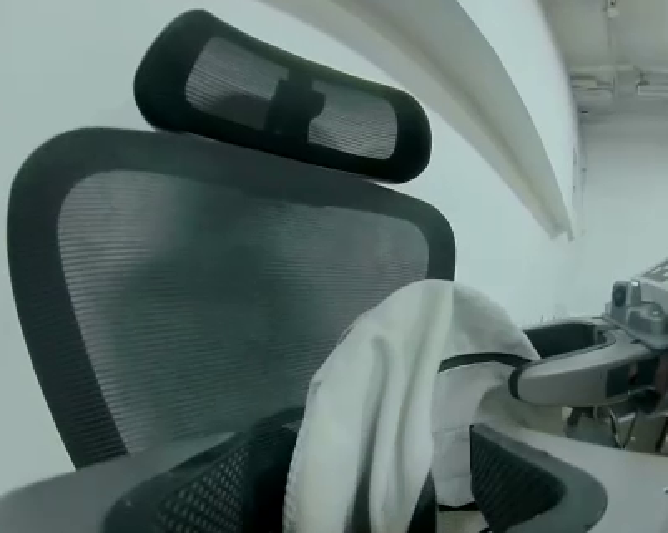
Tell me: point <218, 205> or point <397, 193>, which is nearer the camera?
point <218, 205>
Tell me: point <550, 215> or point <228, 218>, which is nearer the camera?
point <228, 218>
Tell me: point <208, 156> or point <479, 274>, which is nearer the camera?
point <208, 156>
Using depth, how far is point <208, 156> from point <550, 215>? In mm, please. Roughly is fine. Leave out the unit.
2345
